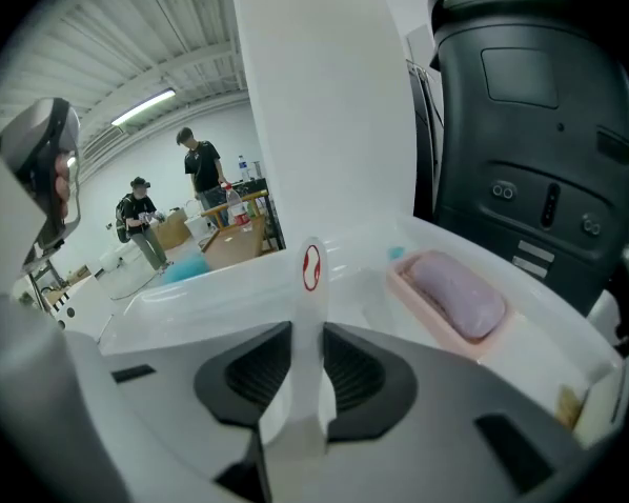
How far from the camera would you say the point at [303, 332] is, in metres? About 0.107 metres.
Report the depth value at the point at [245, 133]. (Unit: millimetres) About 2694 millimetres.
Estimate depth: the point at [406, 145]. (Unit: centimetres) About 20.2 centimetres.
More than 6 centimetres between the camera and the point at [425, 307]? Yes.
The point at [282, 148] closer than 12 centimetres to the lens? No.
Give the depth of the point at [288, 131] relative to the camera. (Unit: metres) About 0.158 metres.
